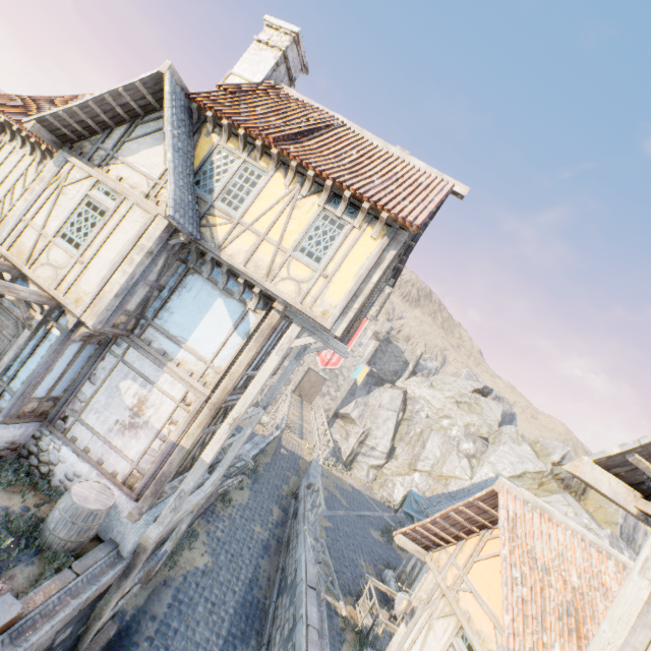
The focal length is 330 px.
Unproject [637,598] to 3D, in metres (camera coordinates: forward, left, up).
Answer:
(3.47, -3.32, -2.91)

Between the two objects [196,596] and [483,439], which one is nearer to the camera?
[196,596]

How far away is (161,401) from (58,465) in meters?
2.81

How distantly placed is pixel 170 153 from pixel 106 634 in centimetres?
1186

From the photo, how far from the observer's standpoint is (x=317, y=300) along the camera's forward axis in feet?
25.0

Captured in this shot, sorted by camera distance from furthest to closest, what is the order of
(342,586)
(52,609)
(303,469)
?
(303,469)
(342,586)
(52,609)

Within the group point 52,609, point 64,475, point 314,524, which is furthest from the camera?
point 314,524

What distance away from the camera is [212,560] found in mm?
11945

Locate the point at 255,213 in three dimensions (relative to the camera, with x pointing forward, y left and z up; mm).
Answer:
(8070, 1728, 2787)

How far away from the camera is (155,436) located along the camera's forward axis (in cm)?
801

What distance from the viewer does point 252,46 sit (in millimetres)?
10938

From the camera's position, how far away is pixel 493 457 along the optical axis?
33.8 metres

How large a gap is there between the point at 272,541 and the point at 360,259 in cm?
1340

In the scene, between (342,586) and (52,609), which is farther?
(342,586)

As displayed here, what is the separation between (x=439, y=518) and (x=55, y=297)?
35.1ft

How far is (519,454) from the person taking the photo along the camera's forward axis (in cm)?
3369

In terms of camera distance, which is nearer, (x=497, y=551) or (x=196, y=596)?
(x=497, y=551)

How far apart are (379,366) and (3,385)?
137 ft

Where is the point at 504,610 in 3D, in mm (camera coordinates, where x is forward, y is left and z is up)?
(5477, -3004, -4801)

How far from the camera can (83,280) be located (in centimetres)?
762

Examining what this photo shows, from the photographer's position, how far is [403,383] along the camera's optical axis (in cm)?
4538

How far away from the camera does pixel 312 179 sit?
25.6ft

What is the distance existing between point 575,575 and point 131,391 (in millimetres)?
10515
